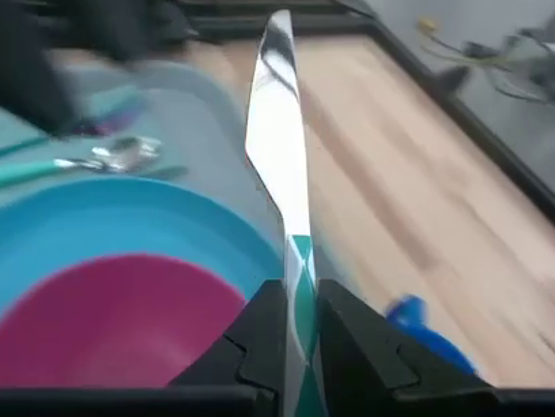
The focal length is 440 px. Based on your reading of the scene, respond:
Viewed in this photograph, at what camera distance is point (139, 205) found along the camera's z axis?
34.8cm

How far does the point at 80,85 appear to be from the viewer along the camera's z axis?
16.95 inches

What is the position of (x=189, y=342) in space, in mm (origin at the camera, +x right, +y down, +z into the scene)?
(-53, 81, 264)

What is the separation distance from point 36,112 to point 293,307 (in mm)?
71

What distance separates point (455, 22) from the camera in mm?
3240

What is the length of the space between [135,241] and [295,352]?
0.888ft

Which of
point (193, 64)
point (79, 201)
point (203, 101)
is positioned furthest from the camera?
point (193, 64)

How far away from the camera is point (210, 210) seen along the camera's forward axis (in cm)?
35.2

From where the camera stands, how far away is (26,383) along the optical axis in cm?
21.5

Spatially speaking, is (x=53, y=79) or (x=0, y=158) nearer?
(x=53, y=79)

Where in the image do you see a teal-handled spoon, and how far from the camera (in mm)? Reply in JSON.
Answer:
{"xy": [25, 168], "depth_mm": 347}

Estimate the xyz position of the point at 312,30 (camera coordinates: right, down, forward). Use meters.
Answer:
(0.049, -0.255, 0.647)

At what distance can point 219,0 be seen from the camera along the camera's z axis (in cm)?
60.5

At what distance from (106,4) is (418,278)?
385 millimetres

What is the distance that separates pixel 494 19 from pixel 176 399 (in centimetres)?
406.2

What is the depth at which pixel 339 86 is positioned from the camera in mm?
586

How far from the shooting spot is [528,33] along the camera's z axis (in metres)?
3.30

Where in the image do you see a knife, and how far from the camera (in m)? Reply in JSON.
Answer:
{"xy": [278, 123], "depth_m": 0.125}

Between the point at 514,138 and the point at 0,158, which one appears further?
the point at 514,138
